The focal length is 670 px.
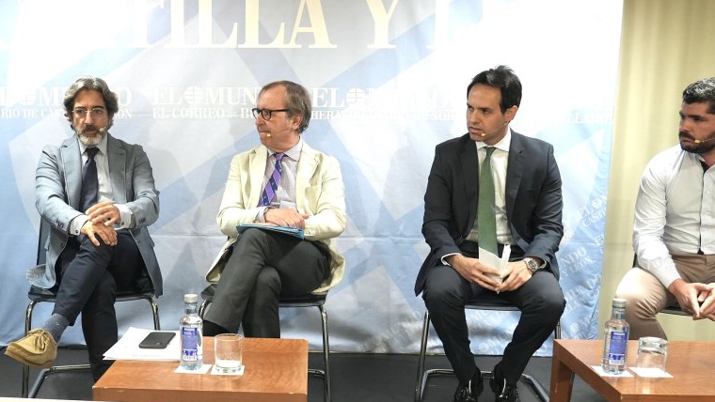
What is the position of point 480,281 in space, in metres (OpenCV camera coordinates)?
(0.49, 0.33, 2.78)

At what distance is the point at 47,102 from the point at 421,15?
1.99 meters

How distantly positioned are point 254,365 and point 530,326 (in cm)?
133

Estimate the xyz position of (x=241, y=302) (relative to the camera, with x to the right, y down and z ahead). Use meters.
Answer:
(-0.46, 0.40, 2.60)

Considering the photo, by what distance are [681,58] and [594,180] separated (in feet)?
2.70

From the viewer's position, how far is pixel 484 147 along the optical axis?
121 inches

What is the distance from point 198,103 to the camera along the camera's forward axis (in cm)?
344

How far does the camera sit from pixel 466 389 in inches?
112

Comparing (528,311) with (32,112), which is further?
(32,112)

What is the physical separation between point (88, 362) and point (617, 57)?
307 centimetres

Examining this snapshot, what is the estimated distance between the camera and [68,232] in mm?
2745

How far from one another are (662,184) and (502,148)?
2.24ft

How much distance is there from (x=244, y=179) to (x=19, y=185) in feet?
4.27

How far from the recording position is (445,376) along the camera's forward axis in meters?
3.27

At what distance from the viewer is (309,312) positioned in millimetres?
3594

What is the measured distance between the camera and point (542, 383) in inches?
130

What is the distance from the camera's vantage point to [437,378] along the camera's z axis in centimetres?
327

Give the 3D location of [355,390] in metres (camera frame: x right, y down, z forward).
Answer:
(-0.02, 0.87, 3.07)

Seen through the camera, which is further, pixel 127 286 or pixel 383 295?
pixel 383 295

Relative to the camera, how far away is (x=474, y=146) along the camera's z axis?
3.05 meters

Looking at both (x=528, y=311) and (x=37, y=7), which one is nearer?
(x=528, y=311)
